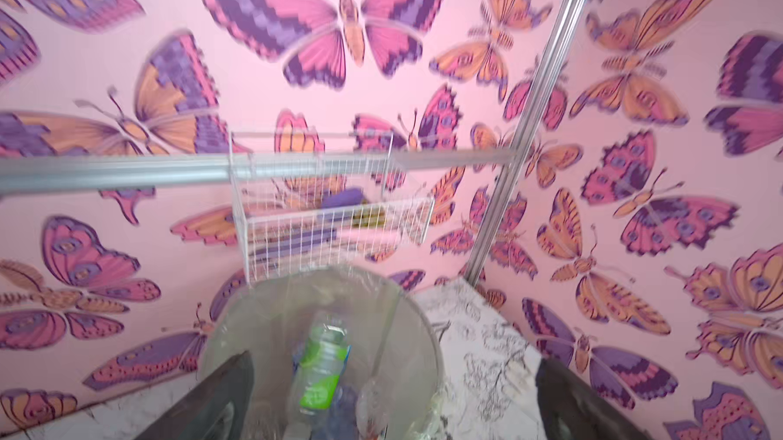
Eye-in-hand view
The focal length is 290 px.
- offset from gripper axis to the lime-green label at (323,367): Left 0.091m and down 0.249m.
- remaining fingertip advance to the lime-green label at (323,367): 0.183m.
